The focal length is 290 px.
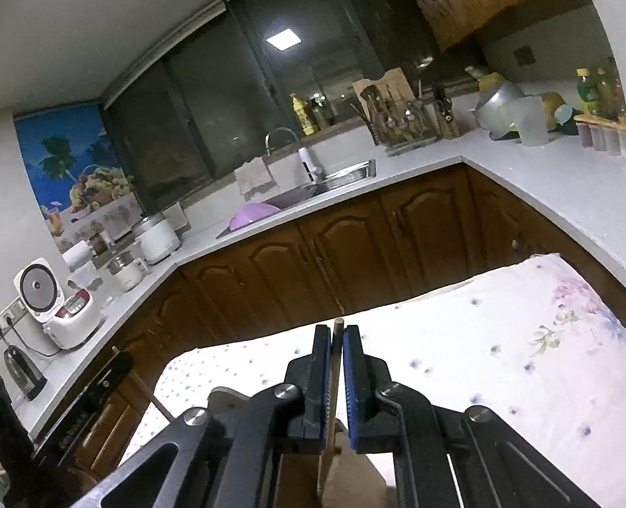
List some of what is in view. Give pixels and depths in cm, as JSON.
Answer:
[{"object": "holder", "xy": [355, 487], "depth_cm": 14.8}]

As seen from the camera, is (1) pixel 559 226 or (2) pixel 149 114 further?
(2) pixel 149 114

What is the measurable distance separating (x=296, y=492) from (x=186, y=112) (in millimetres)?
2182

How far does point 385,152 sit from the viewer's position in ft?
4.82

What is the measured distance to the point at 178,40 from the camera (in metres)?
1.47

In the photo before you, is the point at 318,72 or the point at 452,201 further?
the point at 318,72

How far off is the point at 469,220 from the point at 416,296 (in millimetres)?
416

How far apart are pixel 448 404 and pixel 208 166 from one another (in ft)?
6.62

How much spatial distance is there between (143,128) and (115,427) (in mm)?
2038

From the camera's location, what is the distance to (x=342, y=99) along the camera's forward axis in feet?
5.05

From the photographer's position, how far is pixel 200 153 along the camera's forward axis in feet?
6.14

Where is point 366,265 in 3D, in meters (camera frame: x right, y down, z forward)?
(0.226, 0.048, 1.222)

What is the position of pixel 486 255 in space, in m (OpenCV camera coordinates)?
(0.725, 0.006, 1.070)

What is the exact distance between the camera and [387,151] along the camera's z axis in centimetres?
139.0

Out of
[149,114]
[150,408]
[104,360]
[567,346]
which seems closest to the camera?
[567,346]

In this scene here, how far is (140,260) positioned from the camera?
1412 mm

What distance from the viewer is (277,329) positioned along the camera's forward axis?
1489mm

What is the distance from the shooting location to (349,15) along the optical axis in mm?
1299
